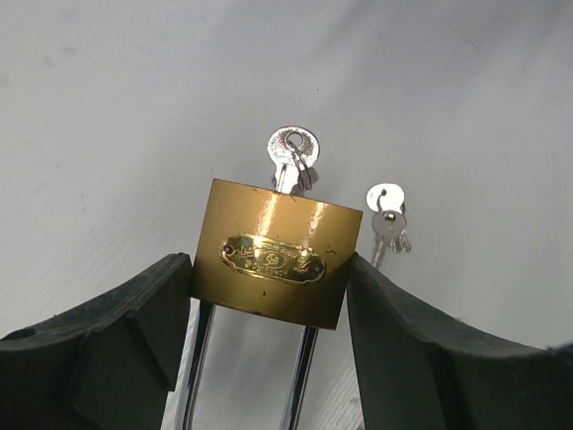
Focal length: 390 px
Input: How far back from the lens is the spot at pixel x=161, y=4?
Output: 27.5 cm.
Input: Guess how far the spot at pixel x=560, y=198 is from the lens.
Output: 25.1 cm.
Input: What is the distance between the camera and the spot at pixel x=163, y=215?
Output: 23.4 cm.
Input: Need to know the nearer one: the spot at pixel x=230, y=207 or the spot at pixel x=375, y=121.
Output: The spot at pixel x=230, y=207.
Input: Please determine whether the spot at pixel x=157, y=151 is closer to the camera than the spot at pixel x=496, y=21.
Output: Yes.
